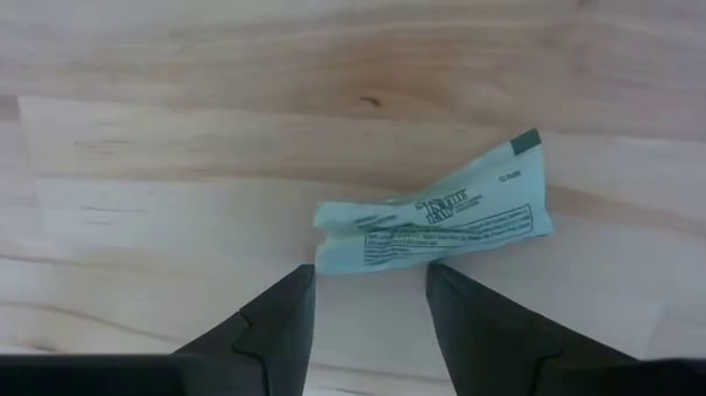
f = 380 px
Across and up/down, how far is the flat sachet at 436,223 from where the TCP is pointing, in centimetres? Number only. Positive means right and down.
1.4, -2.1

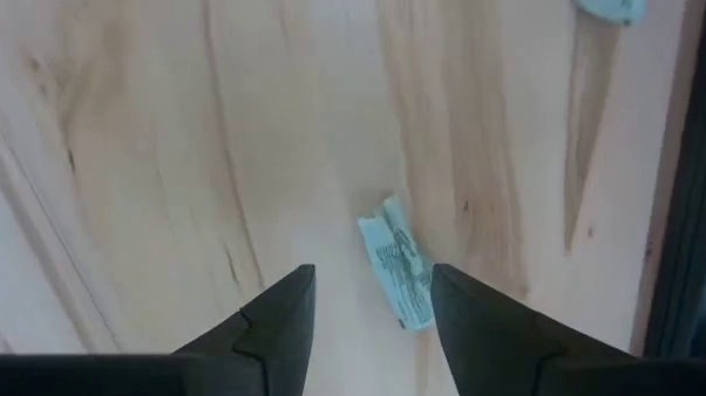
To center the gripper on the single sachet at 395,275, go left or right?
right

